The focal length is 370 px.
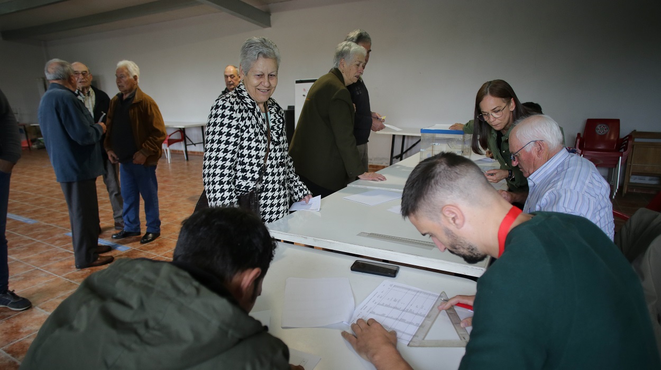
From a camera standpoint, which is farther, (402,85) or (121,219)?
(402,85)

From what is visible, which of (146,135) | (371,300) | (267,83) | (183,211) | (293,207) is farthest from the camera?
(183,211)

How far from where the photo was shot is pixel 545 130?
156cm

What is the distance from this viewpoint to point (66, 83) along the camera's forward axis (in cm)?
270

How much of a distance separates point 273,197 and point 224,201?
28 cm

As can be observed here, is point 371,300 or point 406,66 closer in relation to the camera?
point 371,300

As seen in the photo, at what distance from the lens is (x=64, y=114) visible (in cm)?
263

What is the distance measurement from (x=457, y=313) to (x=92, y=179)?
9.50 feet

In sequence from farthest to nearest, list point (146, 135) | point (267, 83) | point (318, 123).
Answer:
point (146, 135), point (318, 123), point (267, 83)

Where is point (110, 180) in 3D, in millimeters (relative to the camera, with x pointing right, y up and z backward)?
(-2268, 46, -3787)

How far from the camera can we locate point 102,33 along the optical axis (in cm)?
959

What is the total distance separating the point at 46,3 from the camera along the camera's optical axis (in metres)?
6.20

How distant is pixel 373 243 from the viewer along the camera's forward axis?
1480 mm

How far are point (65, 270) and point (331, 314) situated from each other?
9.08 feet

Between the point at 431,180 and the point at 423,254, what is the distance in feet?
2.02

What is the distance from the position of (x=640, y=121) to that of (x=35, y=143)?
13823mm

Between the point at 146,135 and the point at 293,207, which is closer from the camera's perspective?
the point at 293,207

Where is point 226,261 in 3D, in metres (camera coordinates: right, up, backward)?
(-0.19, -0.14, -0.68)

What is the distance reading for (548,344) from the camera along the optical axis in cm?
66

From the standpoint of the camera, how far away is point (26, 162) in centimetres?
803

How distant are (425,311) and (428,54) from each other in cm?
591

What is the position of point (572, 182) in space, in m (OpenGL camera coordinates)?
(0.92, 0.01, -1.40)

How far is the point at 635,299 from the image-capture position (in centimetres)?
72
